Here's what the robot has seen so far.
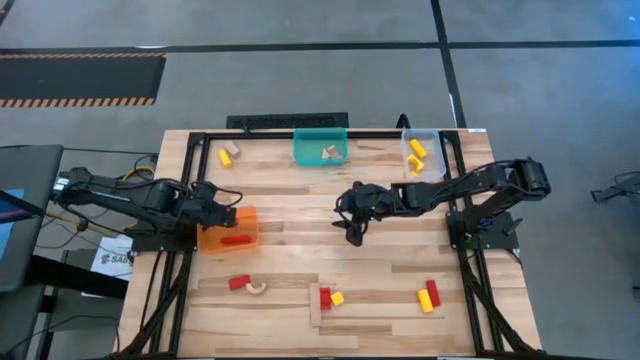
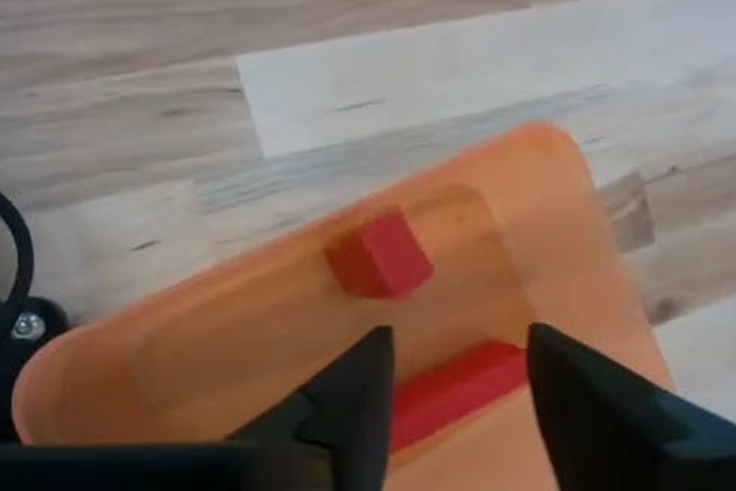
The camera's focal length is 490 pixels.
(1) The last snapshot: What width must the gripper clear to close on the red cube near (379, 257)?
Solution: Approximately 3.0 centimetres
